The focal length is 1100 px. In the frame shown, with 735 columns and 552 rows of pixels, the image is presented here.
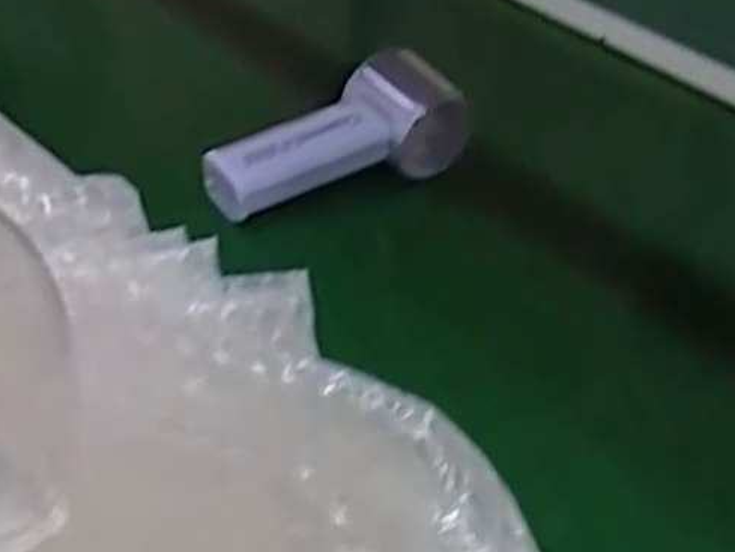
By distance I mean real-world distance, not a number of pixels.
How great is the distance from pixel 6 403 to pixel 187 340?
0.170 feet

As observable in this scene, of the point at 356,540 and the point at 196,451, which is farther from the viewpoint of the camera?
the point at 196,451

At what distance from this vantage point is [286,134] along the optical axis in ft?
1.98

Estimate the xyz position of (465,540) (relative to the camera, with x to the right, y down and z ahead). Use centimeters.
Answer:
(2.8, 7.6, 31.5)

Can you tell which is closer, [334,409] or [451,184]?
[334,409]

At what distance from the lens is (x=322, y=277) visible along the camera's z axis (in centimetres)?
66.3

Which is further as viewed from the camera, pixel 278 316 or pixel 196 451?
pixel 278 316

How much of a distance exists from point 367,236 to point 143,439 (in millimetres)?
359

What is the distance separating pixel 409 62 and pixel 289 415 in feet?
1.19

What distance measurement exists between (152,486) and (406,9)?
65.1 cm

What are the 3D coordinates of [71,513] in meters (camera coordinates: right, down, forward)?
(-0.086, 0.069, 0.314)

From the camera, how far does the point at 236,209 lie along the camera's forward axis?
580mm

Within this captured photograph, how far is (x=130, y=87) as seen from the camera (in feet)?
3.09

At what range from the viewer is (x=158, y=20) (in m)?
0.91

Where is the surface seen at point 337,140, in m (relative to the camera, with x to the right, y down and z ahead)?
(-0.017, -0.075, 0.606)

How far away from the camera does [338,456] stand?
31.9 cm

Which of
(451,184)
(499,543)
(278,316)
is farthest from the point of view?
(451,184)

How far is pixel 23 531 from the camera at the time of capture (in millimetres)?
312

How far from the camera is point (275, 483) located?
1.062 feet

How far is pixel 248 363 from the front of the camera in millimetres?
316

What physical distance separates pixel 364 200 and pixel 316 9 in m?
0.36

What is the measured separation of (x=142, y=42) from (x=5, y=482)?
2.229ft

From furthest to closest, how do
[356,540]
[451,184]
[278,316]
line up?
[451,184] → [278,316] → [356,540]
